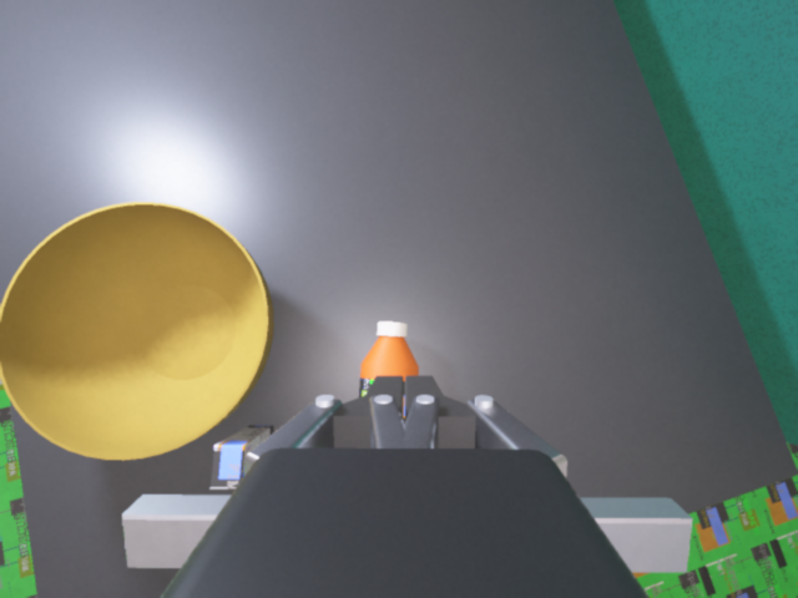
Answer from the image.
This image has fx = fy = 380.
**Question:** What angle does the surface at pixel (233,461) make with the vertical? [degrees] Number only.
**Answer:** 90

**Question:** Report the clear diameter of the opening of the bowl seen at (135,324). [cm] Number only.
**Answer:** 20.4

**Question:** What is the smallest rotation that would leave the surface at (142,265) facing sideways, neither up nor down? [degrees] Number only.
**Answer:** 48

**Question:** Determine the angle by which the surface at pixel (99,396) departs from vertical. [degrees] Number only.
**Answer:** 37

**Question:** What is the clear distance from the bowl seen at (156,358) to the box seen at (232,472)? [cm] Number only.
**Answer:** 1.2

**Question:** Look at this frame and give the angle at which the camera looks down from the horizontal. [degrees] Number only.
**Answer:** 80

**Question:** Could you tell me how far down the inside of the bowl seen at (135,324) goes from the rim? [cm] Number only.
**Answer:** 8.8

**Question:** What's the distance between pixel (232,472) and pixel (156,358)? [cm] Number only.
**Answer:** 16.6

